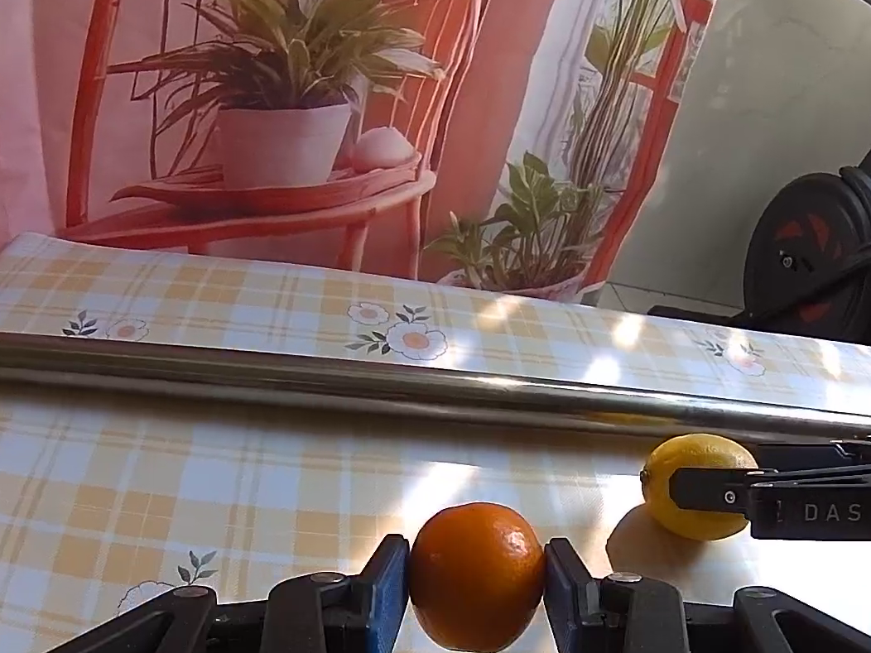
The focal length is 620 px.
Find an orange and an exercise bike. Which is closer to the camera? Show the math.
Orange: at (477, 559), depth ~ 13.5 cm
Exercise bike: at (836, 256), depth ~ 113.5 cm
Compare the depths: 13.5 < 113.5
Answer: orange
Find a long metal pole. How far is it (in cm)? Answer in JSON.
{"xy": [275, 379], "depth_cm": 30.1}
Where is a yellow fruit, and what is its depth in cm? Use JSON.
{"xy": [693, 450], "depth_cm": 29.4}
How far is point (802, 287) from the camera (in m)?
1.23
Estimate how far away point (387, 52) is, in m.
0.54
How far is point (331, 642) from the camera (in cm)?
9.7
